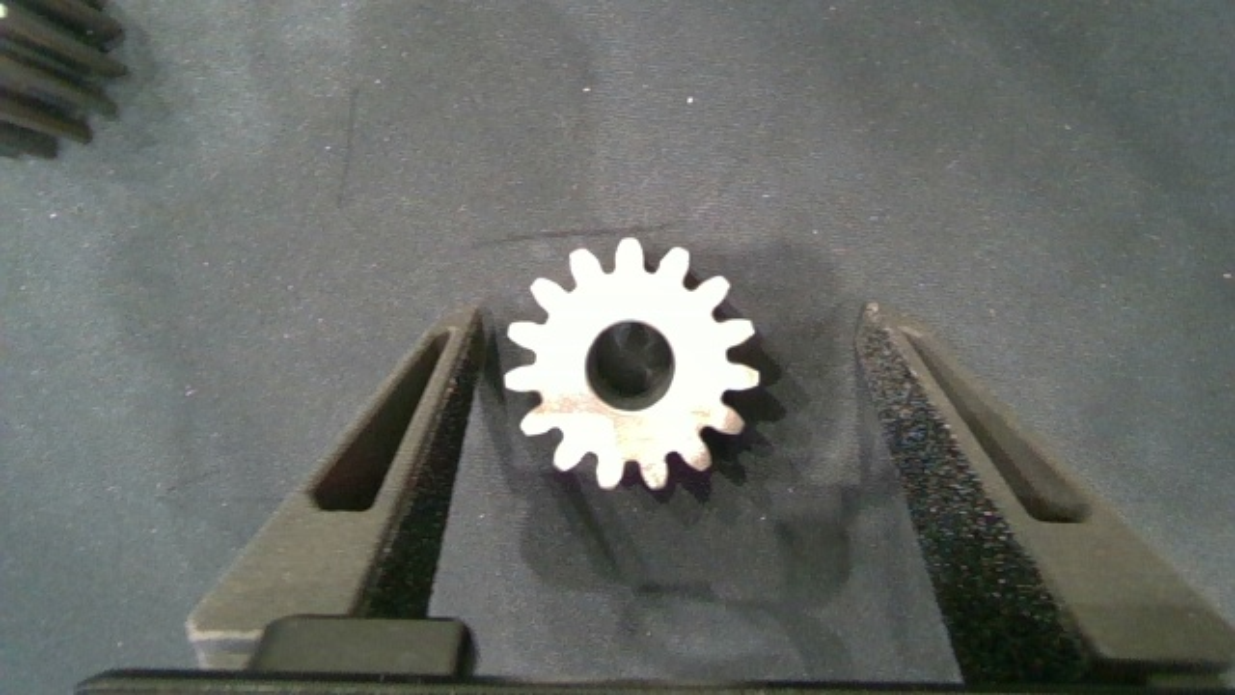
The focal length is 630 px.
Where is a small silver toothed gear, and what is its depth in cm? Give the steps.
Position in the image: (628, 296)
Endpoints: (632, 240), (632, 460)
Size in the image = 460 − 240 = 220 px
Actual size ≈ 3.5 cm
Distance = focal length × actual size ÷ size in the image = 630 × 3.5 ÷ 220 = 10.0 cm
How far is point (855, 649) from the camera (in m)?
0.131
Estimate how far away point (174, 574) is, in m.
0.135
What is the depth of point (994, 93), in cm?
12.3
